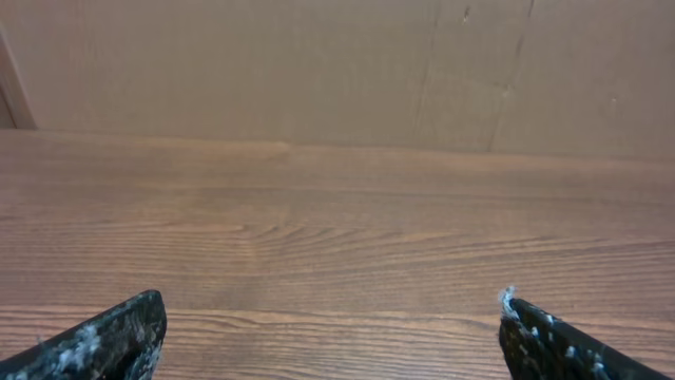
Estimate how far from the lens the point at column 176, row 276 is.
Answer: roughly 32.6 cm
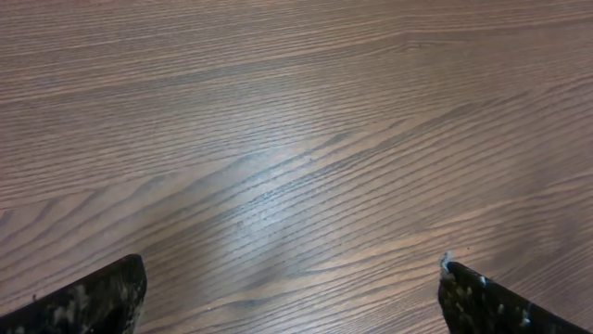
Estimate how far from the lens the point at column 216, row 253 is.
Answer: roughly 27.0 cm
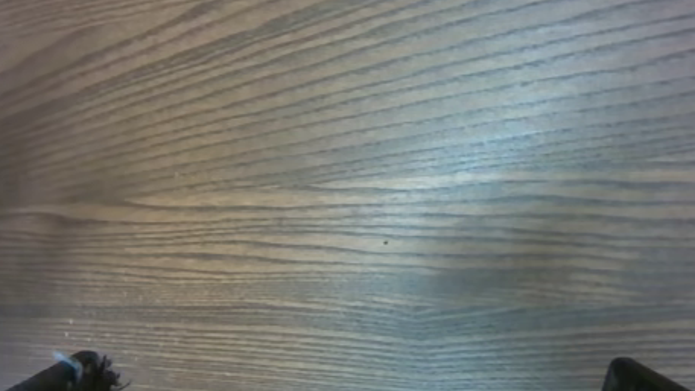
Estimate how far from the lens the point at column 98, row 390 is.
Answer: roughly 8.6 cm
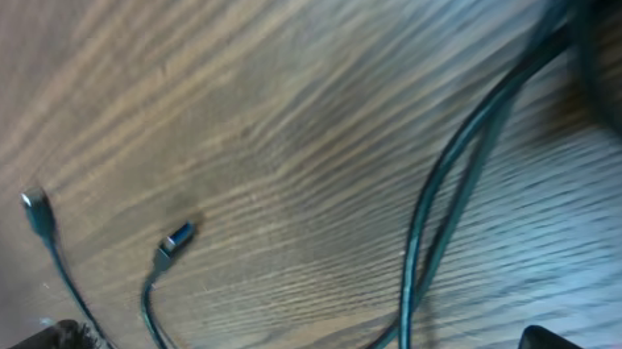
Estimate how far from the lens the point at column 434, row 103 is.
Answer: roughly 12.7 cm
